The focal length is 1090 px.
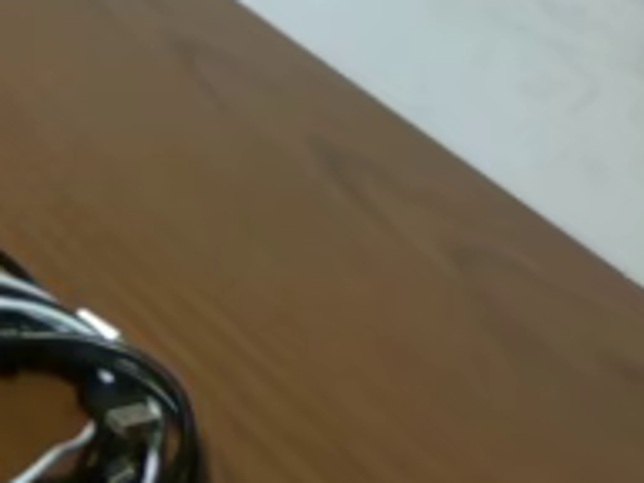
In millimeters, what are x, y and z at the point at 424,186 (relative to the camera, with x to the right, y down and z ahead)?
(58, -30, 609)

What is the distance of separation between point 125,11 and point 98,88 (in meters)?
0.107

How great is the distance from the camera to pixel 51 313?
36.8cm

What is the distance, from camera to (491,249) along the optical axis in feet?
1.894

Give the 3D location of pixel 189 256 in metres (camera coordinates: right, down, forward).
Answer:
(-0.052, 0.007, 0.464)

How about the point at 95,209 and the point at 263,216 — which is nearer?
the point at 95,209

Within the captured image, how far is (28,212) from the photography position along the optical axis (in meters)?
0.448

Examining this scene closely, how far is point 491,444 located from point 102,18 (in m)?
0.340

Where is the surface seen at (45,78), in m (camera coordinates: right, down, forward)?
(-0.126, -0.075, 0.548)

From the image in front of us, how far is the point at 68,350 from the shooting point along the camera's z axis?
0.362m

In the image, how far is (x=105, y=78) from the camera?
1.874 ft

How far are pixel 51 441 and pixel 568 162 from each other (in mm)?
378

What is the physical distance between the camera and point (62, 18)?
2.012 feet

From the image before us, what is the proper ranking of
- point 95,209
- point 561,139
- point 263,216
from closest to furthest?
point 95,209, point 263,216, point 561,139

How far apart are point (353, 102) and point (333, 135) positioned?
0.199 ft

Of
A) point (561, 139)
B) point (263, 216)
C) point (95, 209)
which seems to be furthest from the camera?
point (561, 139)

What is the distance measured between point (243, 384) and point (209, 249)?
0.086 m

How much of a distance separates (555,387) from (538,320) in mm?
57

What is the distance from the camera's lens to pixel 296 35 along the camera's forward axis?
720 mm

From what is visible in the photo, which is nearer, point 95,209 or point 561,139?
point 95,209

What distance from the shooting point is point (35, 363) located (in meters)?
0.365

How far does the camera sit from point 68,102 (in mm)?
538
